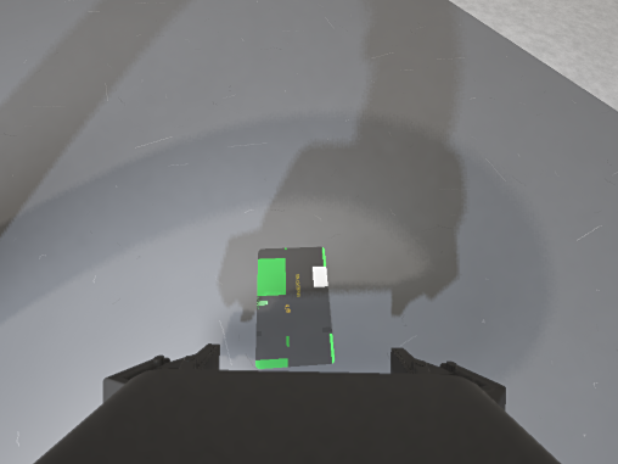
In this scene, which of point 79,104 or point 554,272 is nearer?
point 554,272

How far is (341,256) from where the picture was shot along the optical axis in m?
0.205

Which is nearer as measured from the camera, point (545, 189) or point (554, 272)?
point (554, 272)

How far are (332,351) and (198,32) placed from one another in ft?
1.322

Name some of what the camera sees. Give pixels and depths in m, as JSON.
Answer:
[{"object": "card", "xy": [292, 308], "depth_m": 0.185}]

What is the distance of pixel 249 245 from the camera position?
0.672ft

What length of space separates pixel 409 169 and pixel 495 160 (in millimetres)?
95

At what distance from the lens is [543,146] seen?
0.889 ft

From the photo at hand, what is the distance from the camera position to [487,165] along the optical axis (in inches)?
10.06

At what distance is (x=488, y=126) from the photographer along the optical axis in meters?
0.280

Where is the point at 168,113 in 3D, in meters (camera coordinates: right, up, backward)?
(-0.146, 0.122, -0.261)

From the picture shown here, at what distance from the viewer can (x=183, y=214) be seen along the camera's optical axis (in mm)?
213

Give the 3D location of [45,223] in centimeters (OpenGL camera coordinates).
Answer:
(-21.4, 0.6, -20.3)

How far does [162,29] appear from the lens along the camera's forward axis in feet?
1.055

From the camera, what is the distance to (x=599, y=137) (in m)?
0.282

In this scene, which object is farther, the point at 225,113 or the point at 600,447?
the point at 225,113

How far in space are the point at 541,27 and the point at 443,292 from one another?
2.370 meters

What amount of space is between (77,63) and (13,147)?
12.5cm
